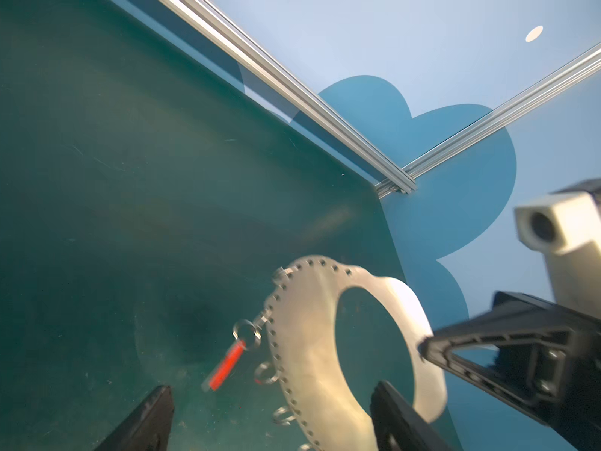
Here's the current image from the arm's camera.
Compare the depth of the spot at pixel [105, 242] and the spot at pixel [103, 153]. Which is farther?
The spot at pixel [103, 153].
what's the real distance the spot at pixel [105, 242] to the spot at pixel [474, 163]
About 81 cm.
Looking at this photo, is the spot at pixel [18, 249] or the spot at pixel [165, 274] farther from where the picture was taken?
The spot at pixel [165, 274].
Looking at this photo, is the spot at pixel [535, 372] farther from the camera than the spot at pixel [517, 126]?
No.
